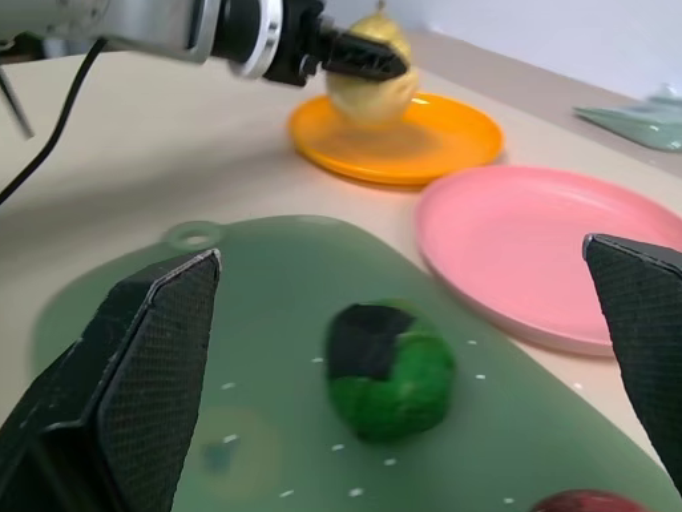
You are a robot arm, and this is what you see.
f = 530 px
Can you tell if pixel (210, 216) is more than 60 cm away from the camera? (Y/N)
N
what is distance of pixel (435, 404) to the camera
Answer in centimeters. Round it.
21 cm
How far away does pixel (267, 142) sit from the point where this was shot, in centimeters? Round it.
47 cm
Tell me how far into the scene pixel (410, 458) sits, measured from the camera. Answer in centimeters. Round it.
22 cm
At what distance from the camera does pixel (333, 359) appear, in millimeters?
215 mm
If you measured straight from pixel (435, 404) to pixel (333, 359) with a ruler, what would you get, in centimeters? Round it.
4 cm
